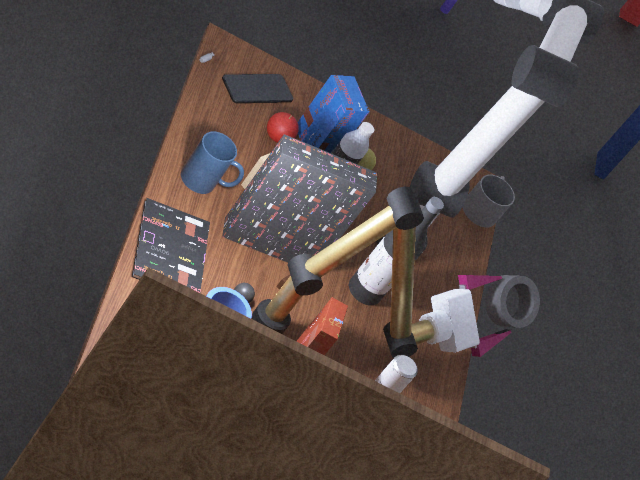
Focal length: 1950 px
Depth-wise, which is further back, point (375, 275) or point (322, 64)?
Point (322, 64)

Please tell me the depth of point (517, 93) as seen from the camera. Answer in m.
3.73 metres

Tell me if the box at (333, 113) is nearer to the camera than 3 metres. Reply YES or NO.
NO

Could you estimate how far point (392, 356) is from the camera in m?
3.84 metres

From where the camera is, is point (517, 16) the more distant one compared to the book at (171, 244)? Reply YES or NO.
YES

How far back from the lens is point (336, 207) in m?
3.82 metres

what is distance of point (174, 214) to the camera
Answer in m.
3.87 metres

